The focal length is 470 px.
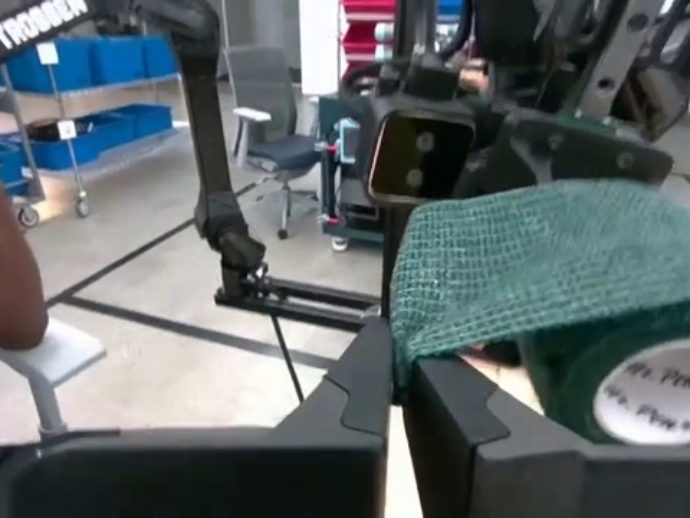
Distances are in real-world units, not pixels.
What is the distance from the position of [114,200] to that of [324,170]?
6.097ft

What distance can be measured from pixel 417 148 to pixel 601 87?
0.237 feet

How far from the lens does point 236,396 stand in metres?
1.702

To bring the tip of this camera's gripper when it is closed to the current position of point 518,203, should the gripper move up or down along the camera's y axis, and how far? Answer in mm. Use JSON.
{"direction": "up", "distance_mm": 32}

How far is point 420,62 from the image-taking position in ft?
0.631

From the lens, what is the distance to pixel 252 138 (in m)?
2.890

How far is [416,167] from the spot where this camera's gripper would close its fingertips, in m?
0.115

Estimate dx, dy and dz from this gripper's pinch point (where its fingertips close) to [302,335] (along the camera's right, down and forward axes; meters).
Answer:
(-0.196, 0.315, 1.910)

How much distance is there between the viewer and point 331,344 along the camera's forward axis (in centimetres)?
195.4

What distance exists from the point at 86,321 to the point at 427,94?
7.565ft

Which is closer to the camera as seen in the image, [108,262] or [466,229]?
[466,229]

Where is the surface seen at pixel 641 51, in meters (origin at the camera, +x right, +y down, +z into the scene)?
(0.103, -0.072, 0.159)

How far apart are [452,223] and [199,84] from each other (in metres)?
0.540

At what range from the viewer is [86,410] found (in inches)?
64.32

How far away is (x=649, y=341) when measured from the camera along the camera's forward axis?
85 millimetres

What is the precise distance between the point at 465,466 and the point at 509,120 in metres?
0.132

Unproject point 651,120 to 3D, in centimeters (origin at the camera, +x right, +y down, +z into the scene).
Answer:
(11.2, -5.1, 16.6)

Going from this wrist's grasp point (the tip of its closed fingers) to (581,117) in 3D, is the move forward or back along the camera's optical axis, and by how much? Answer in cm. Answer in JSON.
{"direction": "forward", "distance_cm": 5.4}

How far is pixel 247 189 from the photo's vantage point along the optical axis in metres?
3.556

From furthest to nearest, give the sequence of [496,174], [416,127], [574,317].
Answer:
[416,127] > [496,174] > [574,317]

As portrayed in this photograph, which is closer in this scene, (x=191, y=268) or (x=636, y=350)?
(x=636, y=350)

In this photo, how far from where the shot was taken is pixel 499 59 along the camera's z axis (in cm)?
22.2

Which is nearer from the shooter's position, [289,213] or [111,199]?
[289,213]

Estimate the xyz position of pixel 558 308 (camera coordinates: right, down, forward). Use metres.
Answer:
(0.039, 0.009, 0.084)

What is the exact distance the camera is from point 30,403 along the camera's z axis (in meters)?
1.665

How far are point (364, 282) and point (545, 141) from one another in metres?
2.186

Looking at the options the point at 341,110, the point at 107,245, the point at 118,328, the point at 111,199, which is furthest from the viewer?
the point at 111,199
